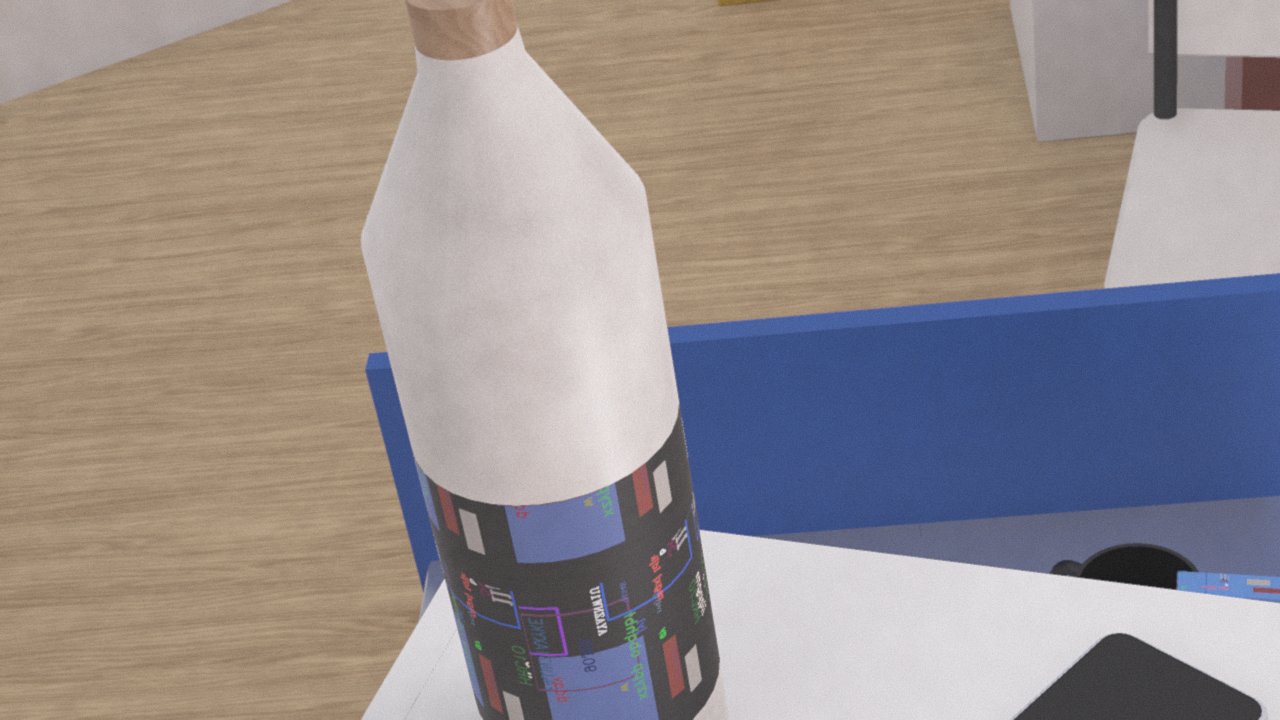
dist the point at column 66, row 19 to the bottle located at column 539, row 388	371 centimeters.
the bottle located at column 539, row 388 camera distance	65 centimeters.
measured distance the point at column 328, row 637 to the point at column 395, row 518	23 centimeters.
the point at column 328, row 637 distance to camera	283 centimeters.
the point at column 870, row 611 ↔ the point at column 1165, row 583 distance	61 centimeters.
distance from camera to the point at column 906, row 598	85 centimeters.
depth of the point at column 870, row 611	85 centimeters.
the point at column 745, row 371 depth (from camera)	153 centimeters.
